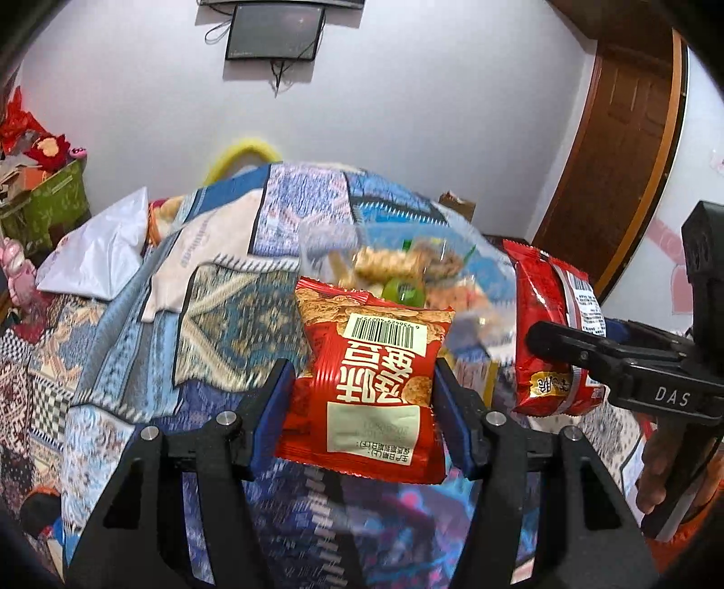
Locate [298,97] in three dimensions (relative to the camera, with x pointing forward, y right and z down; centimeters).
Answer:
(103.3, -29.6, -90.3)

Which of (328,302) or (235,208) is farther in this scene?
(235,208)

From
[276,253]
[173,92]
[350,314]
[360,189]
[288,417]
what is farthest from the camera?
[173,92]

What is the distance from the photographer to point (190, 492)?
145mm

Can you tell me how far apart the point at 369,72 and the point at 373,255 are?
123.3 centimetres

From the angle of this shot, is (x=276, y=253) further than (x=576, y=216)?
No

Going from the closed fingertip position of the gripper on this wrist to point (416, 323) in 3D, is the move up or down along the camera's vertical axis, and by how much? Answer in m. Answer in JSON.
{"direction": "up", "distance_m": 0.022}

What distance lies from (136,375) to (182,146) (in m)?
1.26

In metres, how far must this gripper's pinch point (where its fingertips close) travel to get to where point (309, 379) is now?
0.04

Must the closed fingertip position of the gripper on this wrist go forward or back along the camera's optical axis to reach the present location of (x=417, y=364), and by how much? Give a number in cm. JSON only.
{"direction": "back", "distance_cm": 2.9}

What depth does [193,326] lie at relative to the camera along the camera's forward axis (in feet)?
0.90

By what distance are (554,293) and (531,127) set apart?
1.96 meters

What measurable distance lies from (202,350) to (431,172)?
1.56m

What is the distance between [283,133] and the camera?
3.732ft

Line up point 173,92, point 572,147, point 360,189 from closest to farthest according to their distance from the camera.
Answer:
1. point 360,189
2. point 173,92
3. point 572,147

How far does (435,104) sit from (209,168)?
3.975 feet

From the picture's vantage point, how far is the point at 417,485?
0.18 meters

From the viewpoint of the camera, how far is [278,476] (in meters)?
0.17

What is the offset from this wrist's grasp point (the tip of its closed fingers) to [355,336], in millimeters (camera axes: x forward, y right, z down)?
(-23, -2, -18)

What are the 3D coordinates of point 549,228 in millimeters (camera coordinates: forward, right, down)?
(1820, 1497, -512)

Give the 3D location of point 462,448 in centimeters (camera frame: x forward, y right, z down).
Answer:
(6.5, 2.8, 4.3)

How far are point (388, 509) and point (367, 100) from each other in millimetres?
1461

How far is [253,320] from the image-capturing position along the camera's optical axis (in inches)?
12.05

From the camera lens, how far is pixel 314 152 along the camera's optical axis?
1.25 meters

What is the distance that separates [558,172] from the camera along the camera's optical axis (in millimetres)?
1621

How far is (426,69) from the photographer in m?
1.05

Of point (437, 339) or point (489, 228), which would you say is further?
point (489, 228)
